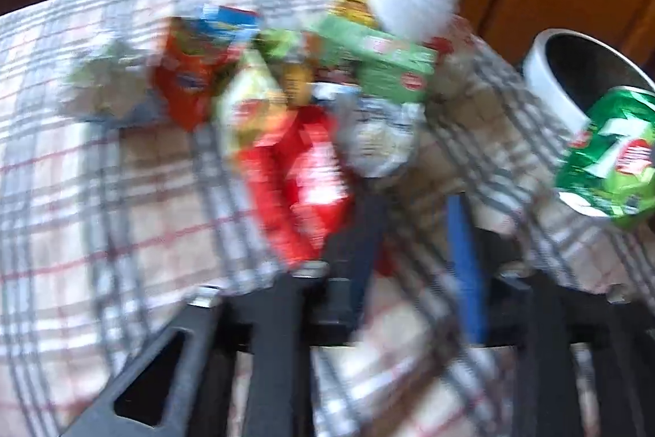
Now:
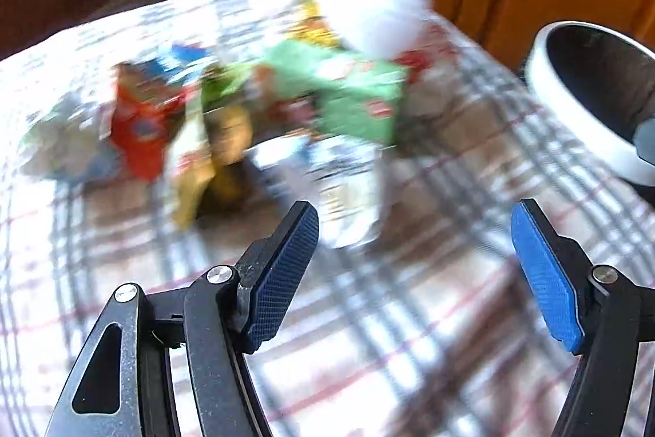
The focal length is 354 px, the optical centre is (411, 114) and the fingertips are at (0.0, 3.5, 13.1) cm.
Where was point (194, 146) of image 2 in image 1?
[260, 95]
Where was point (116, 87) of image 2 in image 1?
[164, 39]
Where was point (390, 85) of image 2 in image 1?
[425, 63]
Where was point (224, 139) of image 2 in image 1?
[291, 89]
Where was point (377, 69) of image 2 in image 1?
[411, 49]
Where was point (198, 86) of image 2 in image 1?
[247, 47]
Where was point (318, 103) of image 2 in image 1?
[357, 72]
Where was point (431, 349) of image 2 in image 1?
[451, 284]
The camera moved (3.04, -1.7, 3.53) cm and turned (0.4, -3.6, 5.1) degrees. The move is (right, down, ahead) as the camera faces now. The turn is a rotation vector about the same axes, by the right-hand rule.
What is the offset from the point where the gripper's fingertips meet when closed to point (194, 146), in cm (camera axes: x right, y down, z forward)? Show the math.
Match in image 1: (260, 95)
Lens distortion: too large to triangulate
Depth by eye ≈ 14.2 cm
Right of the camera ≈ -10.1 cm
Down from the camera ≈ 1.5 cm
From the fingertips = (right, down, depth) - fingertips = (-10.1, 1.5, 14.2) - (0.0, 3.5, 13.1) = (-10.1, -2.0, 1.1) cm
If I closed now, would that point be between the fingertips? no
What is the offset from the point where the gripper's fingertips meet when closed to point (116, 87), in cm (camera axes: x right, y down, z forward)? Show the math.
Match in image 1: (164, 39)
Lens distortion: too large to triangulate
Depth by eye ≈ 16.4 cm
Right of the camera ≈ -18.4 cm
Down from the camera ≈ -1.7 cm
From the fingertips = (right, down, depth) - fingertips = (-18.4, -1.7, 16.4) - (0.0, 3.5, 13.1) = (-18.4, -5.2, 3.3) cm
If I closed now, would that point be between the fingertips? no
